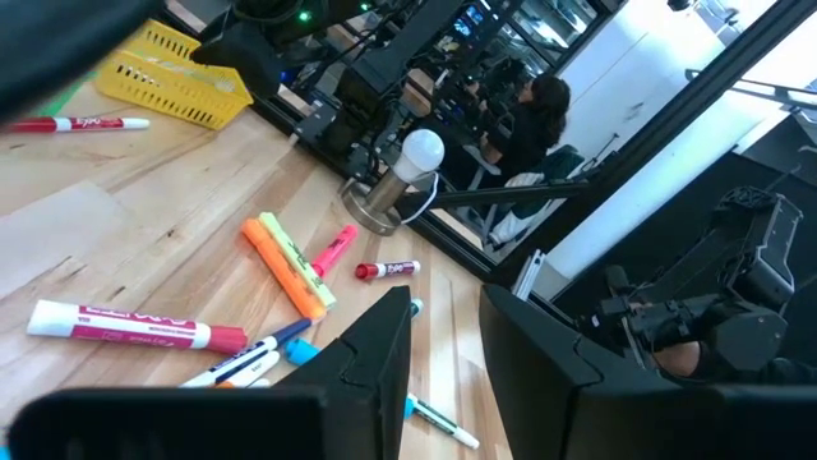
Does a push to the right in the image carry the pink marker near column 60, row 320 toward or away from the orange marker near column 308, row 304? toward
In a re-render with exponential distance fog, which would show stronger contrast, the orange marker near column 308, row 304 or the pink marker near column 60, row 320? the pink marker
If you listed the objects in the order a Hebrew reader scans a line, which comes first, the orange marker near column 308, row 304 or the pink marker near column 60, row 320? the orange marker
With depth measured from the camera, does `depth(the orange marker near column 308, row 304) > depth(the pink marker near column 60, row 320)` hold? yes
